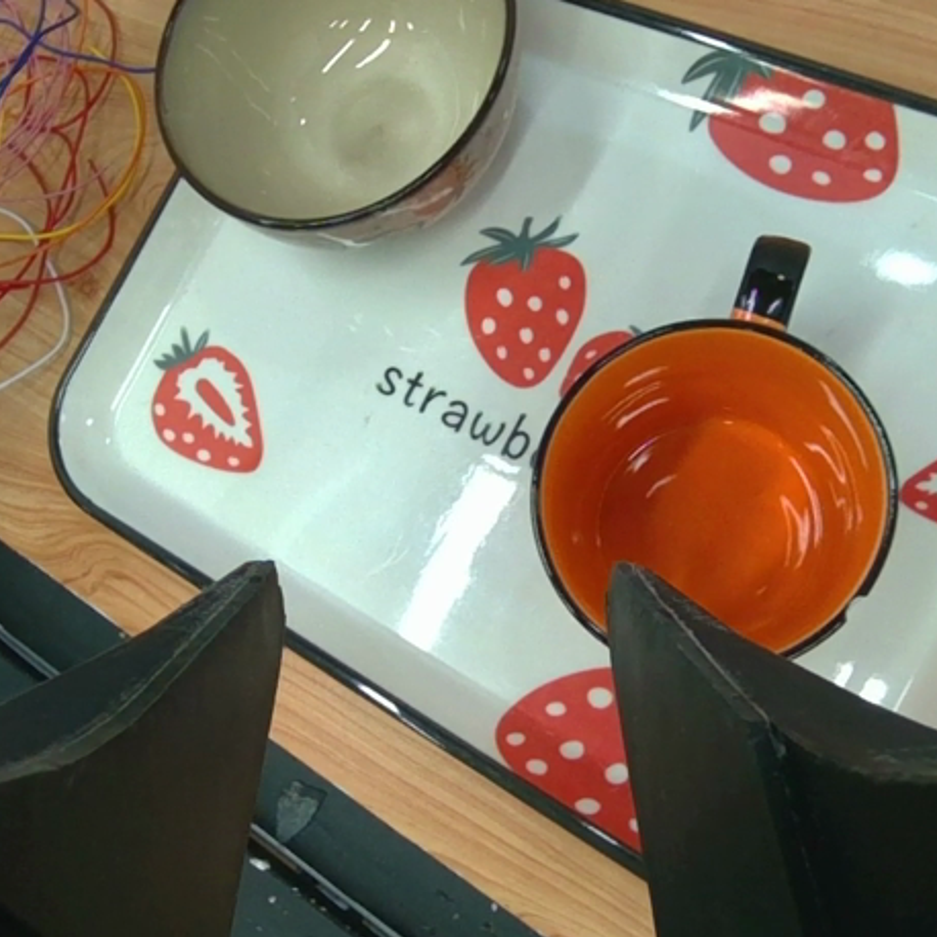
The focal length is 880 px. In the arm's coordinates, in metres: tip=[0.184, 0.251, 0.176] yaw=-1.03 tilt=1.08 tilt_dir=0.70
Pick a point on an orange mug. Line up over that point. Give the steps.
Orange mug: pixel (712, 461)
Where the gripper would land: (582, 618)
Gap right in the picture: about 0.046 m
Gap up in the picture: about 0.052 m
Picture right, in the arm's axes = (cos(yaw), sin(yaw)) = (cos(-1.03), sin(-1.03)) = (0.515, -0.857)
Picture up, in the arm's axes = (-sin(yaw), cos(yaw)) = (0.857, 0.515)
Move = gap right * picture right + gap up * picture up = 0.046 * (0.515, -0.857) + 0.052 * (0.857, 0.515) = (0.068, -0.013) m
Goal = tip + move = (0.184, 0.251) + (0.068, -0.013) = (0.252, 0.238) m
Distance to move = sqrt(0.068^2 + (-0.013)^2) = 0.069 m
Lined up before moving (within 0.02 m)? 0.069 >= 0.02, so no
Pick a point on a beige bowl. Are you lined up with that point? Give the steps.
Beige bowl: pixel (332, 103)
Where the gripper would land: (582, 618)
Gap right in the picture: about -0.090 m
Gap up in the picture: about 0.202 m
Picture right, in the arm's axes = (cos(yaw), sin(yaw)) = (cos(-1.03), sin(-1.03)) = (0.515, -0.857)
Picture up, in the arm's axes = (-sin(yaw), cos(yaw)) = (0.857, 0.515)
Move = gap right * picture right + gap up * picture up = -0.090 * (0.515, -0.857) + 0.202 * (0.857, 0.515) = (0.127, 0.181) m
Goal = tip + move = (0.184, 0.251) + (0.127, 0.181) = (0.311, 0.432) m
Distance to move = sqrt(0.127^2 + 0.181^2) = 0.221 m
Lined up (within 0.02 m)? 0.221 >= 0.02, so no
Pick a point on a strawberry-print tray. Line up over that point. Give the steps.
Strawberry-print tray: pixel (307, 397)
Where the gripper would land: (582, 618)
Gap right in the picture: about -0.106 m
Gap up in the picture: about 0.087 m
Picture right, in the arm's axes = (cos(yaw), sin(yaw)) = (cos(-1.03), sin(-1.03)) = (0.515, -0.857)
Picture up, in the arm's axes = (-sin(yaw), cos(yaw)) = (0.857, 0.515)
Move = gap right * picture right + gap up * picture up = -0.106 * (0.515, -0.857) + 0.087 * (0.857, 0.515) = (0.020, 0.136) m
Goal = tip + move = (0.184, 0.251) + (0.020, 0.136) = (0.204, 0.387) m
Distance to move = sqrt(0.020^2 + 0.136^2) = 0.137 m
Lined up before moving (within 0.02 m)? 0.137 >= 0.02, so no
